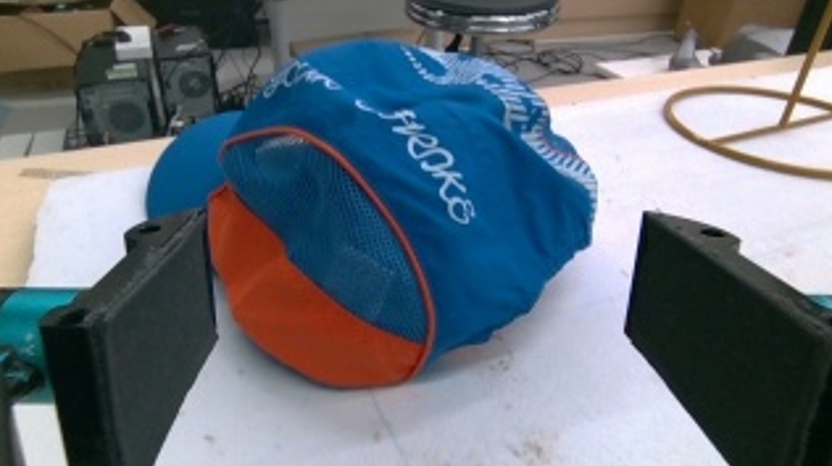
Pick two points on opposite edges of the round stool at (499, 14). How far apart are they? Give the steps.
True size: about 29.6 cm
Endpoints: (406, 14), (556, 14)
Apparent size = 556 - 406 = 150 px
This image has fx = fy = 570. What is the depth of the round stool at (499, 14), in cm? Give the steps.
Distance = focal length * true size / apparent size = 570 * 29.6 / 150 = 112.5 cm
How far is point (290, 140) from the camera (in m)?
0.21
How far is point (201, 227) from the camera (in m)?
0.10
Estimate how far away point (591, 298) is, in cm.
26.6
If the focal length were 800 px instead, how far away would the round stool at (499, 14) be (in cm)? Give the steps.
Distance = focal length * true size / apparent size = 800 * 29.6 / 150 = 157.9 cm
